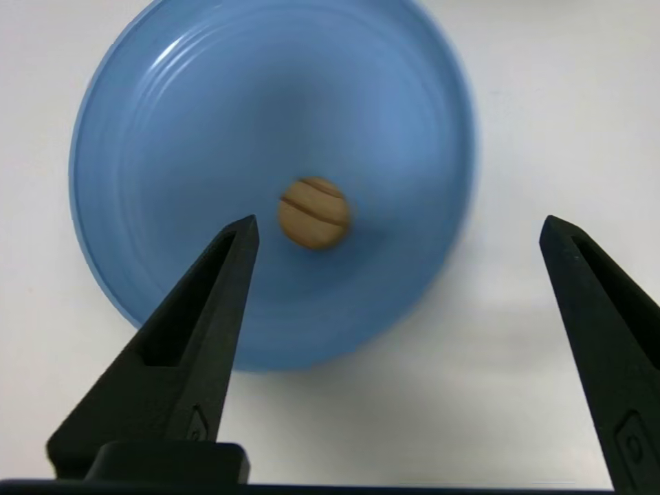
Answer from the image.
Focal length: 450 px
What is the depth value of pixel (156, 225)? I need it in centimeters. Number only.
24.3
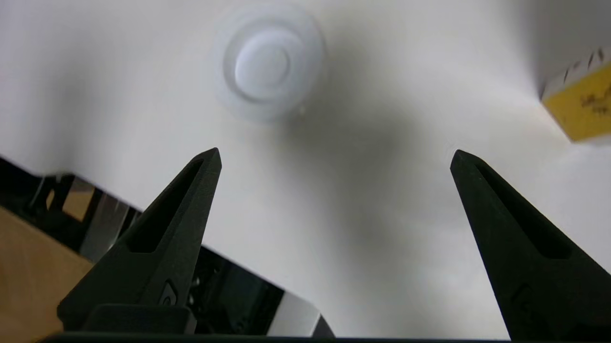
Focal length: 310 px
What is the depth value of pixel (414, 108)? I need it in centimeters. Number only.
26.4
